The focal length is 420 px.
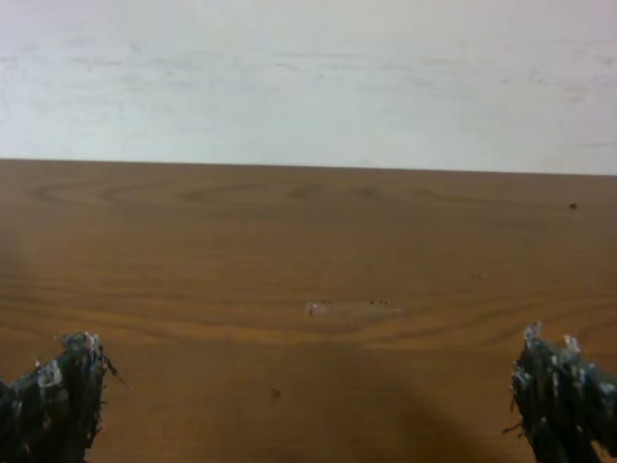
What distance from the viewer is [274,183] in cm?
56.4

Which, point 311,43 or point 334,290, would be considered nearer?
point 334,290

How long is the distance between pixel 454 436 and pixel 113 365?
23.6 cm

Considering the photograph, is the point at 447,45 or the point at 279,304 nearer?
the point at 279,304

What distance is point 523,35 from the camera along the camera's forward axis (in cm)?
53.0

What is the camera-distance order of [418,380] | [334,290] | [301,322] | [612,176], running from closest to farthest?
[418,380]
[301,322]
[334,290]
[612,176]

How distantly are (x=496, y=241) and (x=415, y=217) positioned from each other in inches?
3.61

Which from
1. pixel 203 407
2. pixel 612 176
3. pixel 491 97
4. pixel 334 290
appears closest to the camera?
pixel 203 407

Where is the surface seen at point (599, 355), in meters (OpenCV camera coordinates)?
(0.227, 0.097, 0.328)

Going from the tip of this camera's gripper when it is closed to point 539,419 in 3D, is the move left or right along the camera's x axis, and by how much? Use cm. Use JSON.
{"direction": "right", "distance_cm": 5.0}

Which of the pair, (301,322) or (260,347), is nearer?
(260,347)

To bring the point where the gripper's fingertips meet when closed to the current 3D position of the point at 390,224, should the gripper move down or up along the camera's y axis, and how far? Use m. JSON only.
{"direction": "up", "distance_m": 0.042}

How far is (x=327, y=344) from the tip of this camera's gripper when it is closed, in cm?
23.5

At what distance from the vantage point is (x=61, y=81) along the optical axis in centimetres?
54.9

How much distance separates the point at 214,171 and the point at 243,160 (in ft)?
0.156

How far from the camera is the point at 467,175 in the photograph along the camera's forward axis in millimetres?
612

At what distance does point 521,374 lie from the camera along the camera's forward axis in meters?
0.095

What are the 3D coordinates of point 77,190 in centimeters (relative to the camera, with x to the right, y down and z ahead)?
(-29.3, -5.2, 52.0)

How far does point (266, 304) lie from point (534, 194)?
1.356 ft

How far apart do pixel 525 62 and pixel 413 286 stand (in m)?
0.365

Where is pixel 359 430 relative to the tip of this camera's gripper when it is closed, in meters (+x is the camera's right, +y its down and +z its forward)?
(0.035, 0.091, 0.169)

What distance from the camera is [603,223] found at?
0.509 m

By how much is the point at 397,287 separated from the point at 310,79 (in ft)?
1.027

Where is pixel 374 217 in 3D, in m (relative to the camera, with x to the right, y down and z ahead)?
(0.078, -0.016, 0.496)

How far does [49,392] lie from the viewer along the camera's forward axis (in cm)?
7.5

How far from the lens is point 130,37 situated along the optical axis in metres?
0.524

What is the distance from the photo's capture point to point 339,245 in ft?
1.456
